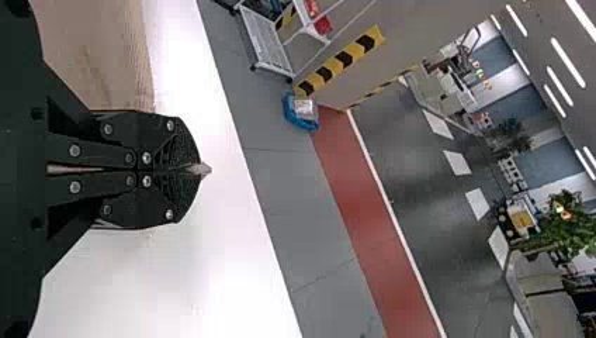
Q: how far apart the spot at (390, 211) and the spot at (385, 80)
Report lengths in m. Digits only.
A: 1.2
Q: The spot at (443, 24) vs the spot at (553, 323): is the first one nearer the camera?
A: Yes.
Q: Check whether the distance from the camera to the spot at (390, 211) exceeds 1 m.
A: Yes.
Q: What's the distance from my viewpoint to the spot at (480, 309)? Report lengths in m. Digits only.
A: 3.7
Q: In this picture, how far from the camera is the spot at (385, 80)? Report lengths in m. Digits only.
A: 2.7
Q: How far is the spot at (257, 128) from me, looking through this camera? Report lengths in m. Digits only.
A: 1.9
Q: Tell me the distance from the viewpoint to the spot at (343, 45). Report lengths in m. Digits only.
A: 2.2
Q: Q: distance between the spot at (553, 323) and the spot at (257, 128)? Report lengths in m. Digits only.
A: 7.8
